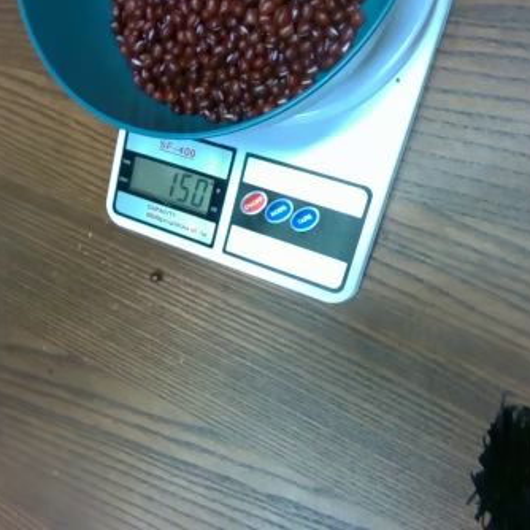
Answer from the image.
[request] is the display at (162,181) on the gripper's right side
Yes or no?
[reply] No.
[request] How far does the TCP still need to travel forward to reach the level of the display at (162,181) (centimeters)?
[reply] The display at (162,181) is 20.5cm ahead.
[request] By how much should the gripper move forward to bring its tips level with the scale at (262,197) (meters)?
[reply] That'd be 0.182m.
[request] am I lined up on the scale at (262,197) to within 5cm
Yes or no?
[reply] Yes.
